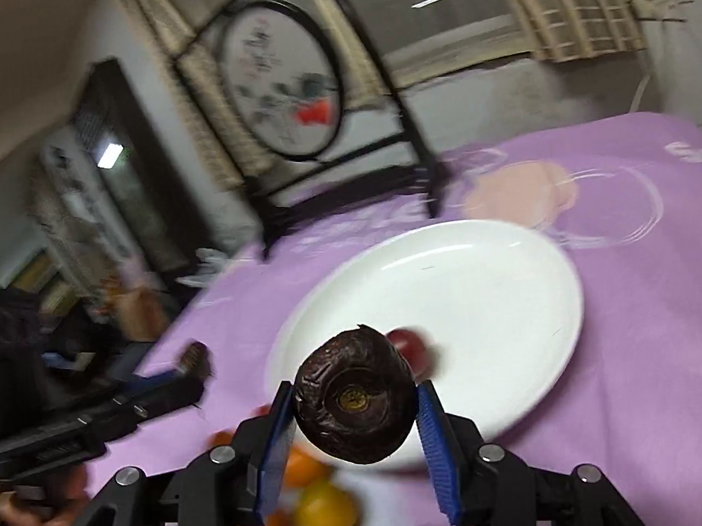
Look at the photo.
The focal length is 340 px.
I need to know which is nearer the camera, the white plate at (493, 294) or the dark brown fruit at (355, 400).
dark brown fruit
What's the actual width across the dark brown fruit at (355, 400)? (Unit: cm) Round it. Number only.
4
